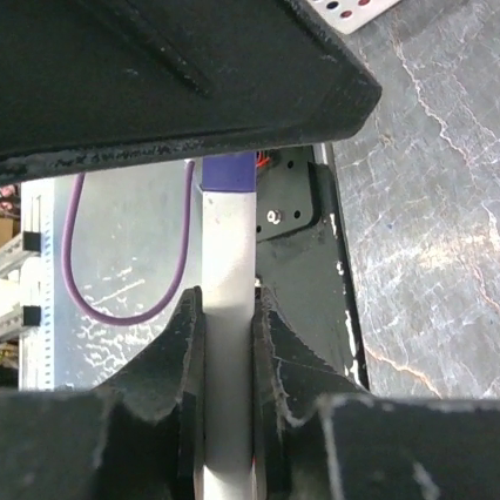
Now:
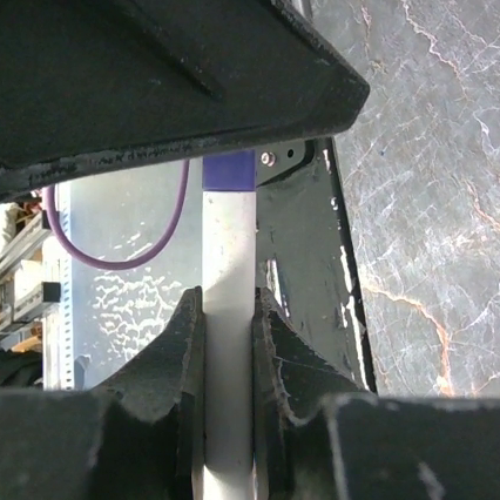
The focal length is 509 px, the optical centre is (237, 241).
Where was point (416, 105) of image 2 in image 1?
[425, 184]
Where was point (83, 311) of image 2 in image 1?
[66, 339]
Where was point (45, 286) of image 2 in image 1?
[25, 311]
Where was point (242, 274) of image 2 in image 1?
moved
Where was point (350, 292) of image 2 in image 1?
[354, 356]
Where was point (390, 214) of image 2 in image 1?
[396, 286]
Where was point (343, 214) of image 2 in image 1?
[349, 279]
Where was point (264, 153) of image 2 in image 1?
[270, 211]
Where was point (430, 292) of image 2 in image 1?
[434, 367]
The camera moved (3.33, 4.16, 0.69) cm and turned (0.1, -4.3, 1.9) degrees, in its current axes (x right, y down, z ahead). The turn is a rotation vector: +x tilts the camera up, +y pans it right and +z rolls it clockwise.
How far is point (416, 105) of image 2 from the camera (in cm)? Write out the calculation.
Match in image 1: (425, 184)
Lens distortion: small
Corrected for the turn = (425, 184) rotated by (-0.1, 4.3, -1.9) degrees = (468, 176)
Shift in y = 176 - 105 = 71 px
Pixels from centre = 176 - 241 = -65 px
Depth = (focal length · move down - pixels from centre · move ahead) / shift = (509 · 4.16 - (-65) · 0.69) / 71 = (2117.44 - (-44.85)) / 71 = 2162.29 / 71 = 30.5 cm
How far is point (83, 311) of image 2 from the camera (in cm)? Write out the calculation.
Match in image 1: (66, 339)
Lens distortion: small
Corrected for the turn = (66, 339) rotated by (-0.1, 4.3, -1.9) degrees = (111, 343)
Shift in y = 343 - 311 = 32 px
Pixels from centre = 343 - 241 = 102 px
Depth = (focal length · move down - pixels from centre · move ahead) / shift = (509 · 4.16 - 102 · 0.69) / 32 = (2117.44 - 70.38) / 32 = 2047.06 / 32 = 64.0 cm
